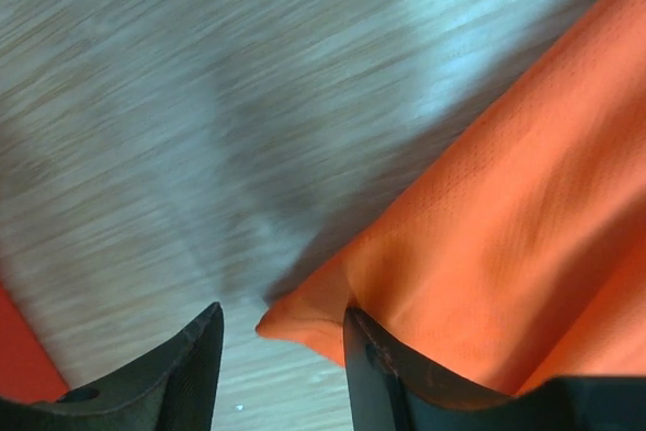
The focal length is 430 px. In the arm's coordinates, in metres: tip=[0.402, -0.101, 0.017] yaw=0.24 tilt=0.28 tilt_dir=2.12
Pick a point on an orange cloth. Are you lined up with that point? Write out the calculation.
Orange cloth: pixel (503, 268)
Where the gripper would land: (286, 309)
Offset right in the image ~ 0.066 m
Offset up in the image ~ 0.023 m
Image right, in the arm's axes = (cos(yaw), sin(yaw)) = (cos(0.24), sin(0.24)) = (0.971, 0.238)
Image up, in the arm's axes = (-sin(yaw), cos(yaw)) = (-0.238, 0.971)
Move = offset right * image right + offset up * image up = 0.066 * (0.971, 0.238) + 0.023 * (-0.238, 0.971) = (0.059, 0.038) m
Target = tip + move = (0.402, -0.101) + (0.059, 0.038) = (0.461, -0.063) m
Distance to move = sqrt(0.059**2 + 0.038**2) = 0.070 m
Lined up (within 0.02 m)? 0.070 >= 0.02, so no
